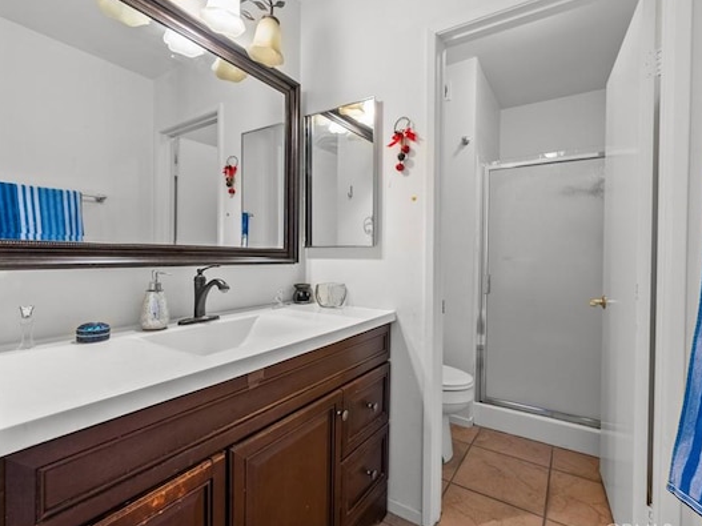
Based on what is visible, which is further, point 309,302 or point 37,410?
point 309,302

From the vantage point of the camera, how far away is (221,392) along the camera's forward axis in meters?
0.84

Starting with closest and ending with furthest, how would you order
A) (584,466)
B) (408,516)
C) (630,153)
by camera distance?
(630,153), (408,516), (584,466)

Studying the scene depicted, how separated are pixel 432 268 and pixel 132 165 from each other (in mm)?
1131

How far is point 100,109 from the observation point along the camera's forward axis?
1.11 m

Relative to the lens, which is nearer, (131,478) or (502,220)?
(131,478)

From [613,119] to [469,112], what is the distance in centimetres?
95

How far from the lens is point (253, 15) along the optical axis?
1609mm

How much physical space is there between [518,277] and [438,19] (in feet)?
5.51

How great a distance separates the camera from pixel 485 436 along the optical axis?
7.55 feet

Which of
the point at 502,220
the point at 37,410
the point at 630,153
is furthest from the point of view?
the point at 502,220

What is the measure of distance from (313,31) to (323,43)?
9cm

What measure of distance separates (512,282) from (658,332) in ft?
4.63

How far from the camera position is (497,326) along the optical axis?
2521 millimetres

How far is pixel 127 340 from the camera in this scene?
1.04 m

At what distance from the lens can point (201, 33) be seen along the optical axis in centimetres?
134

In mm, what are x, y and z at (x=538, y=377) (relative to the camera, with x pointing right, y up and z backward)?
(1227, -747, -2359)

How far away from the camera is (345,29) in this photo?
5.56 ft

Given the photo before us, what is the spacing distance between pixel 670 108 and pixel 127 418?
5.10 feet

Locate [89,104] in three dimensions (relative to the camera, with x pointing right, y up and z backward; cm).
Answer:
(-77, 47, -108)

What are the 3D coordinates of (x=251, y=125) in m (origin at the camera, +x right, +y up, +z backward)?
(-0.43, 0.60, -1.58)

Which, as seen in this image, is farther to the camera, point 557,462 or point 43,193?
point 557,462

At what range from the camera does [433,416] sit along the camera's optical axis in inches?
58.6
